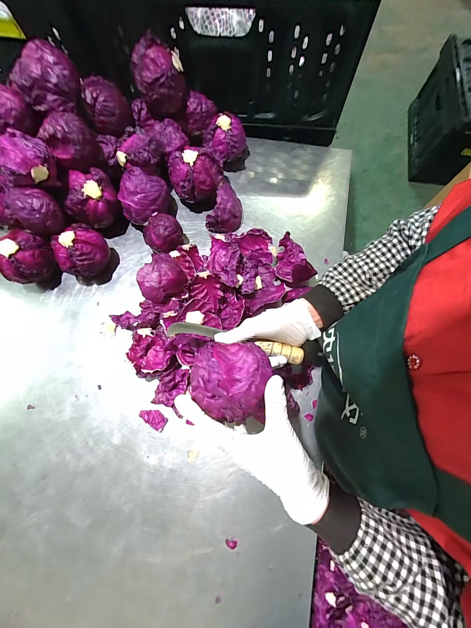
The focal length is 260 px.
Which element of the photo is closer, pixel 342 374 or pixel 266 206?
pixel 342 374

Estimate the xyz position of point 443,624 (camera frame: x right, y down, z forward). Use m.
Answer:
(0.184, 0.274, 0.229)

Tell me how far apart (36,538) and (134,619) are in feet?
0.710

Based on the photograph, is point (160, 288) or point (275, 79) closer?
point (160, 288)

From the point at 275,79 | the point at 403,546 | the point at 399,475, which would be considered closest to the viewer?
the point at 399,475

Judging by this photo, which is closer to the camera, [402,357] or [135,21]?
[402,357]

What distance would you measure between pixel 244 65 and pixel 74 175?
18.62 inches

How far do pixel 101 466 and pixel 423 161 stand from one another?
1.870 metres

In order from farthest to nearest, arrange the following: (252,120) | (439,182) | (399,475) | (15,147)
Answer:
1. (439,182)
2. (252,120)
3. (15,147)
4. (399,475)

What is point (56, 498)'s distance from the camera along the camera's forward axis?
47.2 centimetres

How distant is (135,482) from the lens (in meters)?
0.476

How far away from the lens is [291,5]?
0.464m

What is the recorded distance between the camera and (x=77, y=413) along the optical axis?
1.658ft

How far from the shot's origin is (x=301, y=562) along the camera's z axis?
1.413 feet

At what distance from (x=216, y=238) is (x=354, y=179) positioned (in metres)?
1.334

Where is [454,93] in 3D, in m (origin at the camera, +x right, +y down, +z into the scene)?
(0.964, -0.971, 1.159)

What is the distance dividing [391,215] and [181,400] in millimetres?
1554

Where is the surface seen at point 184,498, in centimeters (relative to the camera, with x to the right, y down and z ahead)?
(-9.2, 33.1, 46.4)

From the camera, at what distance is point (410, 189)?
1473 millimetres

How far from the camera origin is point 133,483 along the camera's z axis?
1.559 ft

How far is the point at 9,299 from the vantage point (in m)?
0.570

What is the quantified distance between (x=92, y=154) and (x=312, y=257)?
51.6cm

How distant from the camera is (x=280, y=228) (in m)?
0.617
